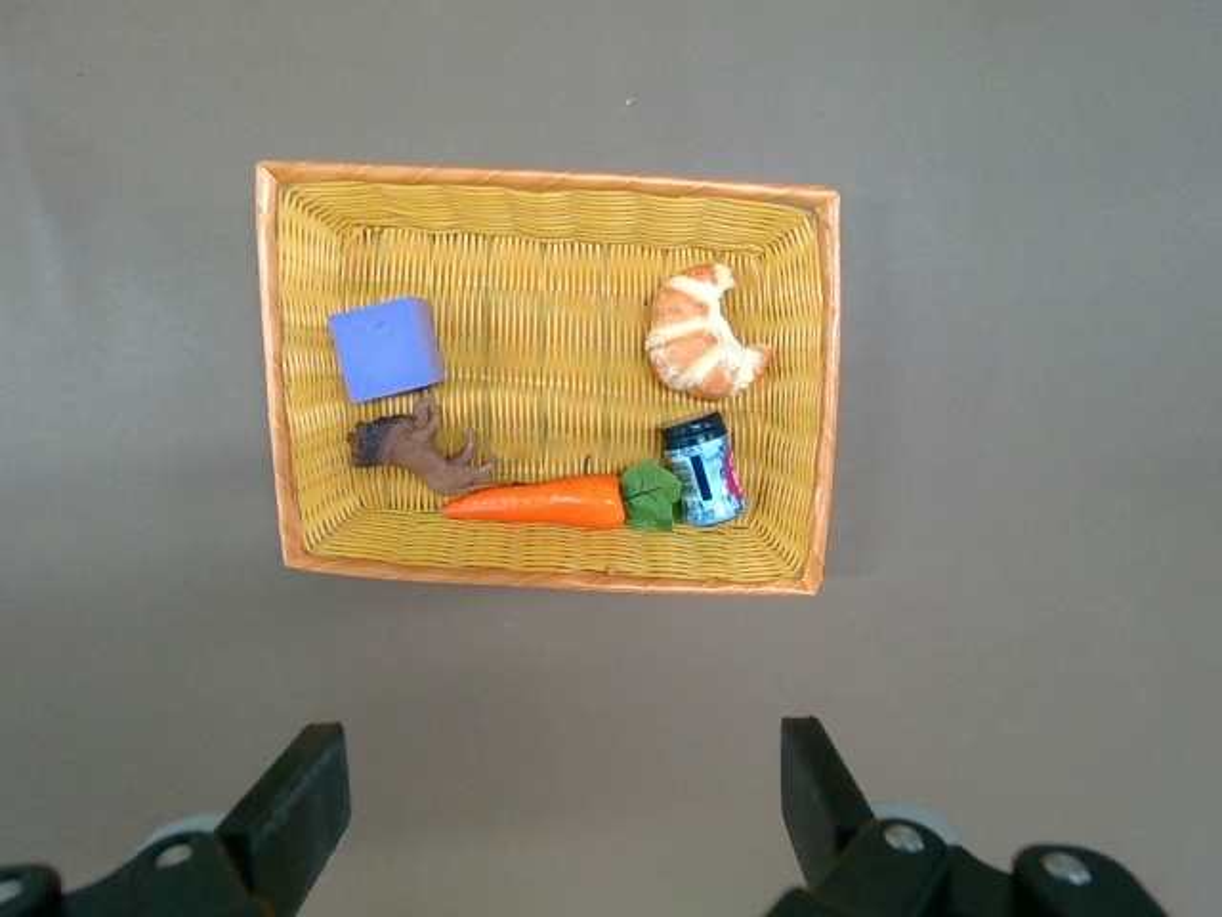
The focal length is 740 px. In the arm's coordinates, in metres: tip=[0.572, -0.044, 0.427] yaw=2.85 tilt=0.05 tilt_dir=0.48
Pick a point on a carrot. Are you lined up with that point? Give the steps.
Carrot: pixel (583, 501)
Going straight down, the gripper lands at: (614, 457)
Error right in the picture ≈ -0.023 m
Error up in the picture ≈ -0.029 m
Picture right, in the arm's axes = (cos(yaw), sin(yaw)) = (cos(2.85), sin(2.85)) = (-0.958, 0.287)
Picture up, in the arm's axes = (-sin(yaw), cos(yaw)) = (-0.287, -0.958)
Move = error right × picture right + error up × picture up = -0.023 × (-0.958, 0.287) + (-0.029) × (-0.287, -0.958) = (0.030, 0.021) m
Target = tip + move = (0.572, -0.044) + (0.030, 0.021) = (0.602, -0.023) m
Distance to move = √(0.030² + 0.021²) = 0.037 m
Lined up (within 0.02 m)? 0.037 ≥ 0.02, so no
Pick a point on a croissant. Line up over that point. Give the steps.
Croissant: pixel (697, 358)
Going straight down, the gripper lands at: (614, 457)
Error right in the picture ≈ 0.061 m
Error up in the picture ≈ 0.077 m
Picture right, in the arm's axes = (cos(yaw), sin(yaw)) = (cos(2.85), sin(2.85)) = (-0.958, 0.287)
Picture up, in the arm's axes = (-sin(yaw), cos(yaw)) = (-0.287, -0.958)
Move = error right × picture right + error up × picture up = 0.061 × (-0.958, 0.287) + 0.077 × (-0.287, -0.958) = (-0.081, -0.056) m
Target = tip + move = (0.572, -0.044) + (-0.081, -0.056) = (0.491, -0.100) m
Distance to move = √((-0.081)² + (-0.056)²) = 0.098 m
Already lined up (within 0.02 m)? 0.098 ≥ 0.02, so no
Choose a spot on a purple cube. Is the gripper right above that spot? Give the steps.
Purple cube: pixel (388, 348)
Going straight down, the gripper lands at: (614, 457)
Error right in the picture ≈ -0.152 m
Error up in the picture ≈ 0.087 m
Picture right, in the arm's axes = (cos(yaw), sin(yaw)) = (cos(2.85), sin(2.85)) = (-0.958, 0.287)
Picture up, in the arm's axes = (-sin(yaw), cos(yaw)) = (-0.287, -0.958)
Move = error right × picture right + error up × picture up = -0.152 × (-0.958, 0.287) + 0.087 × (-0.287, -0.958) = (0.121, -0.127) m
Target = tip + move = (0.572, -0.044) + (0.121, -0.127) = (0.693, -0.171) m
Distance to move = √(0.121² + (-0.127)²) = 0.175 m
Lined up (within 0.02 m)? 0.175 ≥ 0.02, so no
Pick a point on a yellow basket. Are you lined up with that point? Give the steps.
Yellow basket: pixel (541, 268)
Going straight down, the gripper lands at: (614, 457)
Error right in the picture ≈ -0.053 m
Error up in the picture ≈ 0.145 m
Picture right, in the arm's axes = (cos(yaw), sin(yaw)) = (cos(2.85), sin(2.85)) = (-0.958, 0.287)
Picture up, in the arm's axes = (-sin(yaw), cos(yaw)) = (-0.287, -0.958)
Move = error right × picture right + error up × picture up = -0.053 × (-0.958, 0.287) + 0.145 × (-0.287, -0.958) = (0.009, -0.154) m
Target = tip + move = (0.572, -0.044) + (0.009, -0.154) = (0.581, -0.198) m
Distance to move = √(0.009² + (-0.154)²) = 0.154 m
Lined up (within 0.02 m)? 0.154 ≥ 0.02, so no
